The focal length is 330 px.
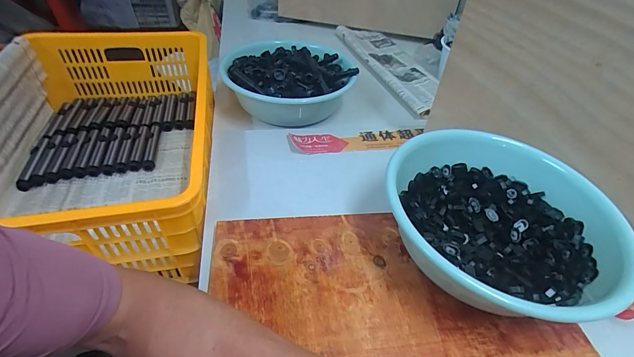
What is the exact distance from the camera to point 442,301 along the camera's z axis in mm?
417

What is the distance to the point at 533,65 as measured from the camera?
477 mm

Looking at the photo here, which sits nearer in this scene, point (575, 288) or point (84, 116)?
point (575, 288)

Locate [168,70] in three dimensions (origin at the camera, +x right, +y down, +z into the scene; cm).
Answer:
(-39.3, -28.5, 87.0)

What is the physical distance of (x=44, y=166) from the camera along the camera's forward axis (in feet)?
2.301

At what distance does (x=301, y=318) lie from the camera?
15.31 inches

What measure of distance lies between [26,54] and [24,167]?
25.1cm

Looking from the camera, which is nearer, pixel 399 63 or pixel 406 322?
pixel 406 322

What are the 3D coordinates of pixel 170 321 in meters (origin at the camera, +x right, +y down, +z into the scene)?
(-0.142, 0.138, 0.318)

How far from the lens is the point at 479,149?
0.521m

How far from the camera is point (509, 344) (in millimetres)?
386

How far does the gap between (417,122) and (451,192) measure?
30.3 cm

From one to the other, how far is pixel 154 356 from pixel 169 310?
42mm

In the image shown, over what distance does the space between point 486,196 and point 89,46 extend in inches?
36.43

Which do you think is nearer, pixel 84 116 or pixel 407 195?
pixel 407 195

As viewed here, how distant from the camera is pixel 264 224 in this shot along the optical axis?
481 mm

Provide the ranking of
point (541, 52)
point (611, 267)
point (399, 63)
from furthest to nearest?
point (399, 63) → point (541, 52) → point (611, 267)

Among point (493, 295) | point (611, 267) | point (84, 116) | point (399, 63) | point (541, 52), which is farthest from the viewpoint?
point (399, 63)

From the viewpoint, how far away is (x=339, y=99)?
0.683 m

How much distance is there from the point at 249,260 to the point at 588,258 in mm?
437

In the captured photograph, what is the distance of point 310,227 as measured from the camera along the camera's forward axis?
19.02 inches

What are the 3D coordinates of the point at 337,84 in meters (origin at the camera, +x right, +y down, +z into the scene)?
(0.044, -0.204, 0.713)

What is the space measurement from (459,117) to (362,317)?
37.4 cm
